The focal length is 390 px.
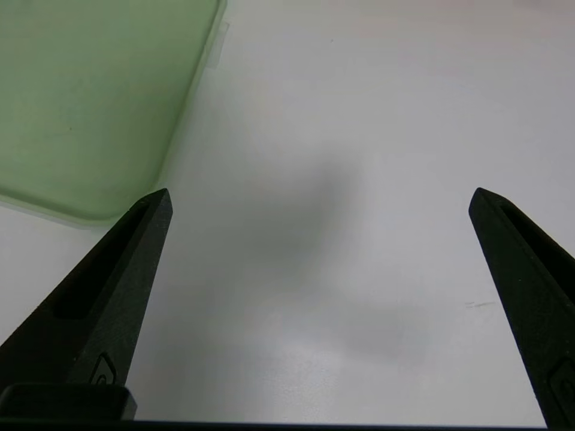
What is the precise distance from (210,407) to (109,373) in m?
0.150

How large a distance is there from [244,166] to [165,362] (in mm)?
116

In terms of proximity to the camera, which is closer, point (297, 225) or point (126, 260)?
point (126, 260)

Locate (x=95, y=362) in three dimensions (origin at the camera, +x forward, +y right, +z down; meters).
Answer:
(0.069, -0.034, 0.026)

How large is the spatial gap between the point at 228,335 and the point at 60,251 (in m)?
0.101

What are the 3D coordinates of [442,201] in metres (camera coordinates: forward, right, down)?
(0.240, 0.096, -0.009)

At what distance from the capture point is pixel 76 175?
0.212 meters

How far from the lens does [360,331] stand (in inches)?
8.73

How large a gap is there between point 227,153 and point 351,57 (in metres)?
0.101

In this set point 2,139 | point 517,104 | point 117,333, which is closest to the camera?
point 117,333

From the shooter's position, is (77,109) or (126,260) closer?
(126,260)

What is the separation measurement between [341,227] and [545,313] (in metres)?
0.153

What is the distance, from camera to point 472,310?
0.761 feet

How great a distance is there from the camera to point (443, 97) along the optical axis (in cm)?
25.0

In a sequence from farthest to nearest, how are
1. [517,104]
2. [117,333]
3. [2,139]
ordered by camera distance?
[517,104]
[2,139]
[117,333]

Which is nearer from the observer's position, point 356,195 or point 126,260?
point 126,260

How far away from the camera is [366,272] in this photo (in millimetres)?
227

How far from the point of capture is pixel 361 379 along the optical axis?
21.8 centimetres

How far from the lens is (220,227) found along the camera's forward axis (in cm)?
22.0

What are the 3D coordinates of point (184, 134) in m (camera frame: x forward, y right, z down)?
(0.225, -0.059, -0.047)

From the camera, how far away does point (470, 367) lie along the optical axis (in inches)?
8.93

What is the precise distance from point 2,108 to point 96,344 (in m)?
0.206

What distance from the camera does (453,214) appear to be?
23.9 centimetres
